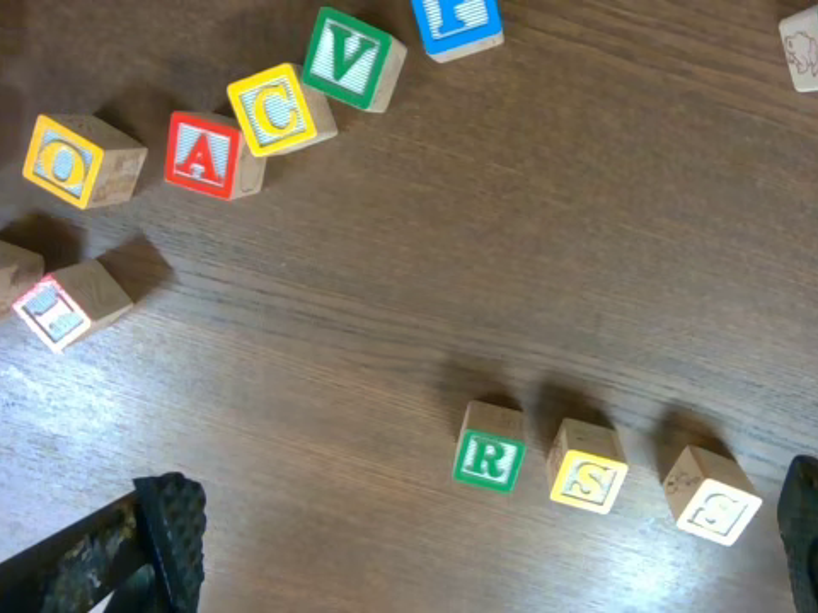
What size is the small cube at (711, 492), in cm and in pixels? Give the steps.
Real size ≈ 4.1 cm
Opposite edges: (688, 531), (731, 462)
Size in pixels = √((731 - 688)² + (531 - 462)²) = 81 px
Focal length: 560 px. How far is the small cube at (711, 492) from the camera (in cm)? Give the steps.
Distance from the camera = focal length · real size / size in pixels = 560 · 4.1 / 81 = 28.3 cm
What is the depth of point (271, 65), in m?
0.247
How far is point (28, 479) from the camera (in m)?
0.331
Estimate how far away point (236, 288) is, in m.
0.281
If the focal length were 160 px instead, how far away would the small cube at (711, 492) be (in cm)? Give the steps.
Distance from the camera = focal length · real size / size in pixels = 160 · 4.1 / 81 = 8.1 cm
